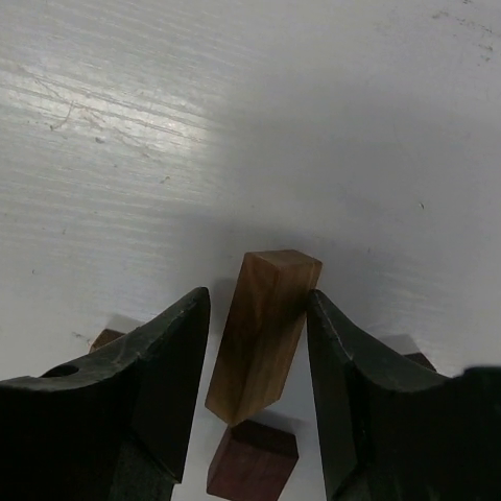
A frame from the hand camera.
- How far would the fingers have to move in a straight line to touch the dark block seen at (255, 459)? Use a full sentence.
- The straight-line distance between the gripper tips and the dark block seen at (255, 459) is 6.8 cm.
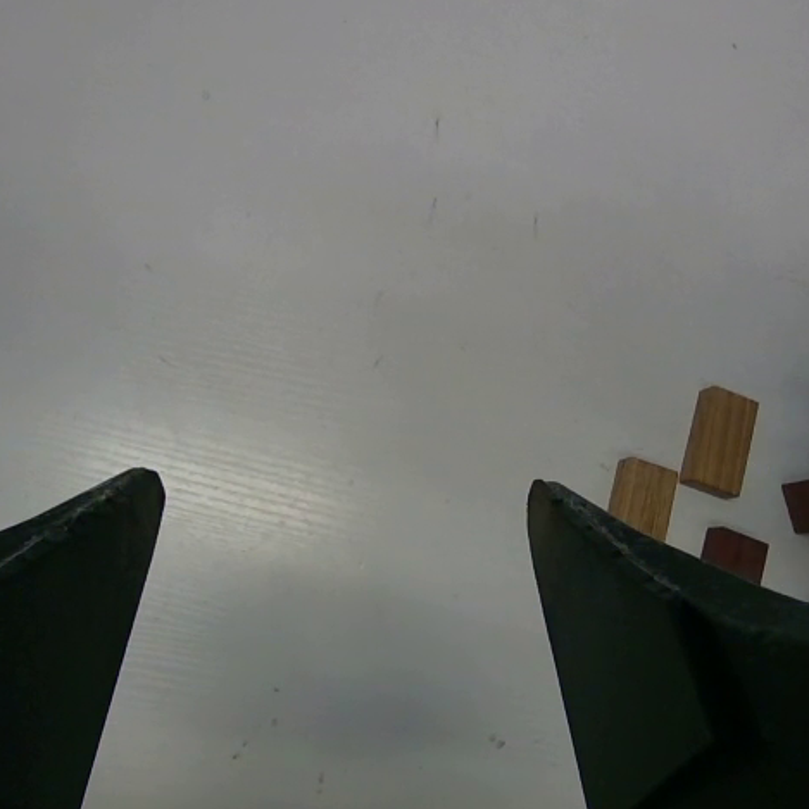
- How far would the fingers have to move in a straight line to touch the tan wood block seen at (718, 451)? Use a full sentence.
- The straight-line distance between the gripper tips and the tan wood block seen at (718, 451) is 31.2 cm.
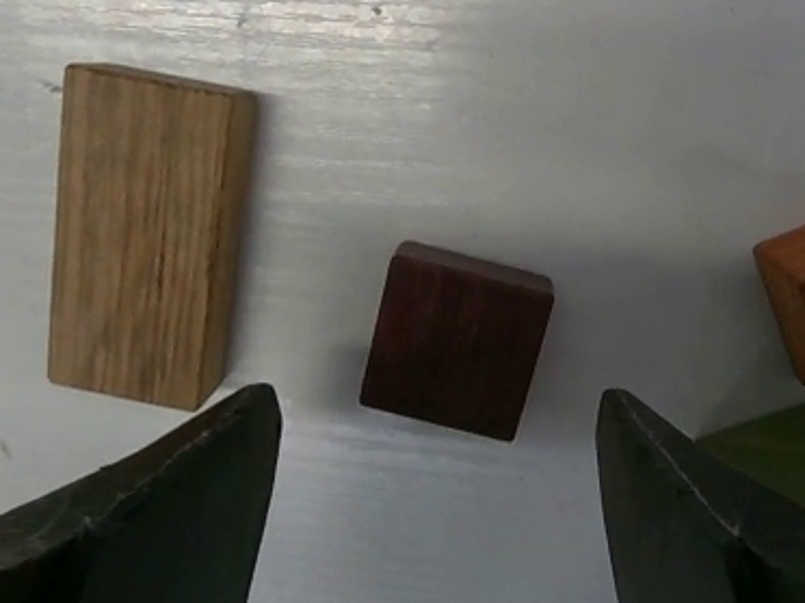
- How far would the fingers have to move in a straight line to touch the dark red block? Use a full sentence.
- The straight-line distance between the gripper tips and the dark red block is 1.6 cm.
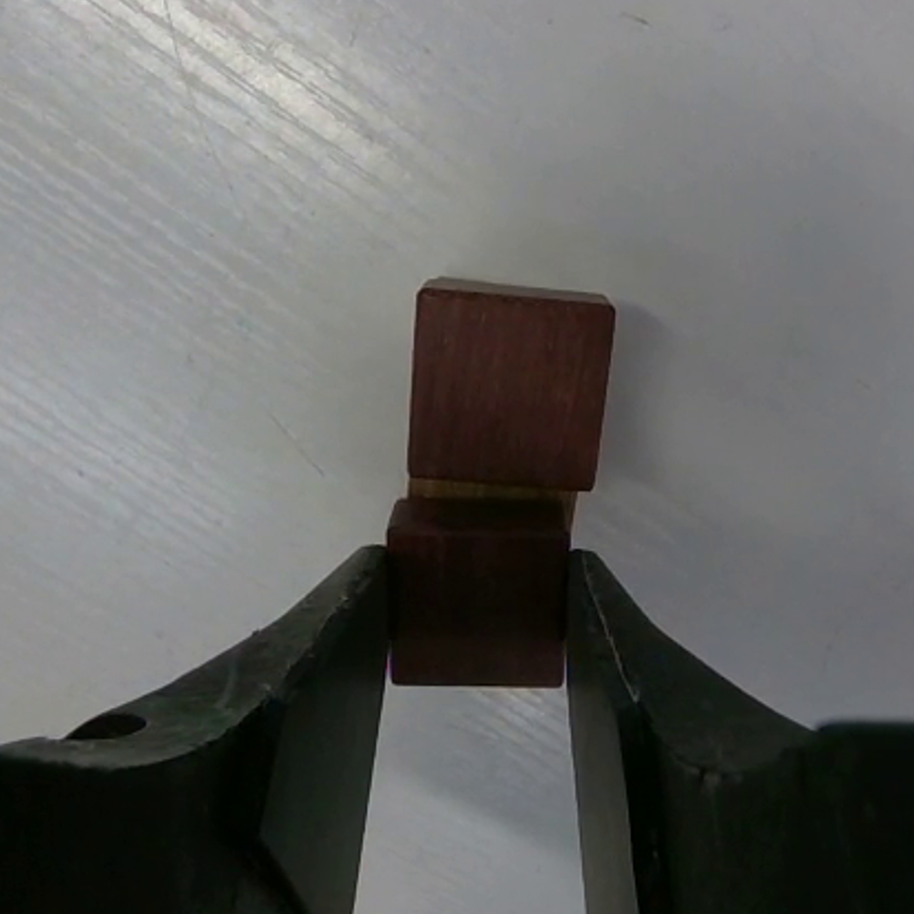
- How far would the fingers have to move in a straight line to touch the dark red block seen at (479, 565)? Use a full sentence.
- The straight-line distance between the gripper tips and the dark red block seen at (479, 565) is 1.2 cm.
